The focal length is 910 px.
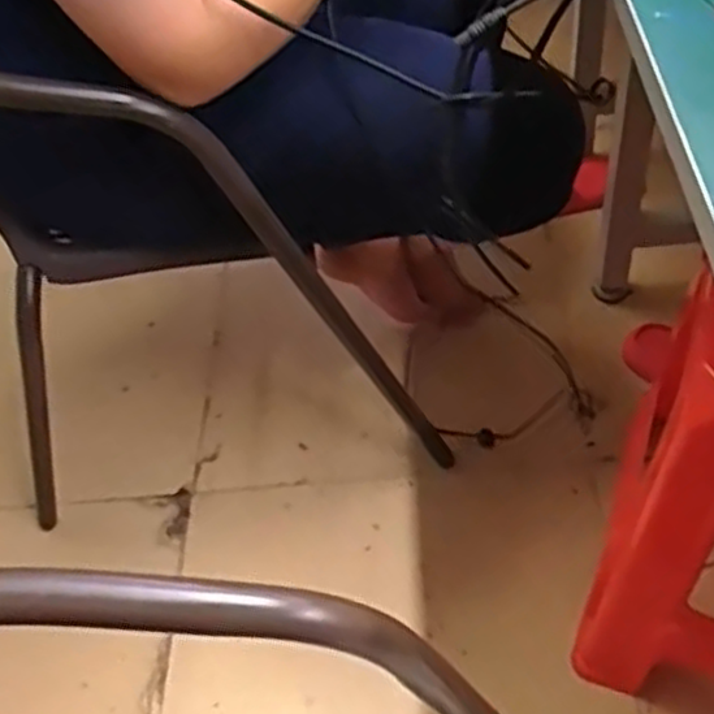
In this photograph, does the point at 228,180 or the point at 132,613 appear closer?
the point at 132,613

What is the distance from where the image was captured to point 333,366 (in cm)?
129.2

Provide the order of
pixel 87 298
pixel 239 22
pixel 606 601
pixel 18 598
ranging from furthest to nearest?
pixel 87 298, pixel 606 601, pixel 239 22, pixel 18 598

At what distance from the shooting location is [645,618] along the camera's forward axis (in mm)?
862

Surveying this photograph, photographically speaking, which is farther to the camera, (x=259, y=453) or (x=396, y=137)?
(x=259, y=453)

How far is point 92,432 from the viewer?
4.513ft

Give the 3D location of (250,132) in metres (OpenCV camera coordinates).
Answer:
(-0.092, -0.198, 0.798)

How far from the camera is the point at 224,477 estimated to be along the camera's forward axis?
1247 millimetres

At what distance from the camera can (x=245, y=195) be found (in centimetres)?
82.5

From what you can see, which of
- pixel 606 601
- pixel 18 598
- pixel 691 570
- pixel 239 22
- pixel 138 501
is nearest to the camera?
pixel 18 598

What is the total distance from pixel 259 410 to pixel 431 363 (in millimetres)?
267

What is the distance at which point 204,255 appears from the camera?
36.85 inches

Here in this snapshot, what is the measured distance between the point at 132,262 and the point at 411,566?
1.609 feet

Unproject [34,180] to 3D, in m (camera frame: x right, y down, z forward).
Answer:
(-0.283, -0.158, 0.834)

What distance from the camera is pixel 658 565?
78.7cm

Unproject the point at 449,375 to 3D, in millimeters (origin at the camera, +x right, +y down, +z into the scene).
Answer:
(124, 23, 1202)

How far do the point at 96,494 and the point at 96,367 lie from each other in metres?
0.204

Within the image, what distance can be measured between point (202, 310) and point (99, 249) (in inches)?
21.11

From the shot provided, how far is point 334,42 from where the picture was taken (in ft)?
2.392

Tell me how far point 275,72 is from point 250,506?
2.113 feet

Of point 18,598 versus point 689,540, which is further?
point 689,540

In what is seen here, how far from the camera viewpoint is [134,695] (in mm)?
1074

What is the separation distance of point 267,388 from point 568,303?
477 mm
